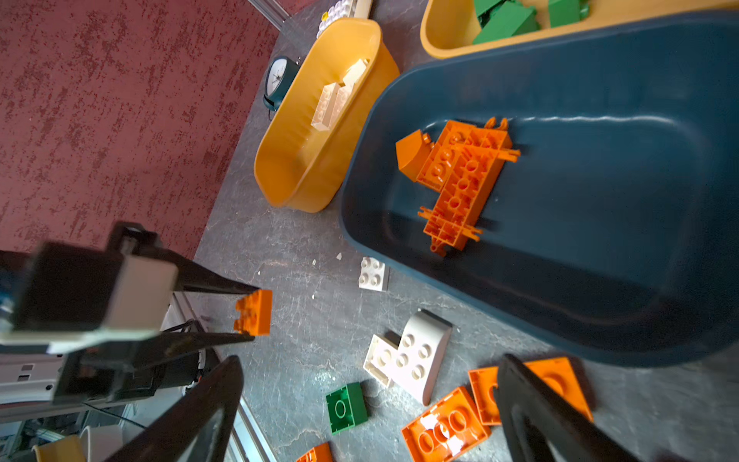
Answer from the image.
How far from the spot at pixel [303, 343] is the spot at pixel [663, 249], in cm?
33.7 centimetres
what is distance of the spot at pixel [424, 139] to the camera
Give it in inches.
9.9 inches
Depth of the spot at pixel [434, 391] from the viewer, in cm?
21.7 centimetres
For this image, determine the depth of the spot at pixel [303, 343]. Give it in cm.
33.2 centimetres
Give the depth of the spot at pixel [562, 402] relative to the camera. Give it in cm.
7.2 centimetres
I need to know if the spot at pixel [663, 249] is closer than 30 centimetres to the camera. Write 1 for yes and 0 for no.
1
